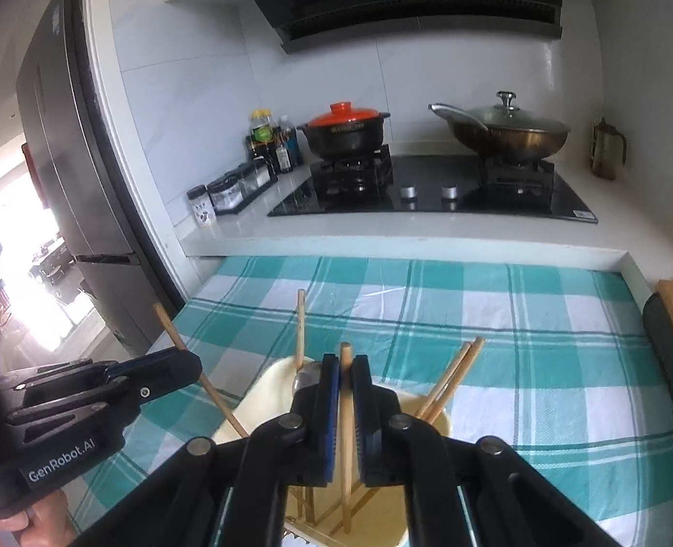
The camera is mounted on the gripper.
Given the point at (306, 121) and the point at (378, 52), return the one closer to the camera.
the point at (378, 52)
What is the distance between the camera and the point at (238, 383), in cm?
It's about 39.1 centimetres away.
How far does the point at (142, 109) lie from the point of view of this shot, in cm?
Depth: 54.4 centimetres.
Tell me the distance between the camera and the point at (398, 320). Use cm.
42.9 centimetres, roughly.
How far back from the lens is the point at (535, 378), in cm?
Approximately 29.2 centimetres.
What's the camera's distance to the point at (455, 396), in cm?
It's roughly 31.0 centimetres from the lens.
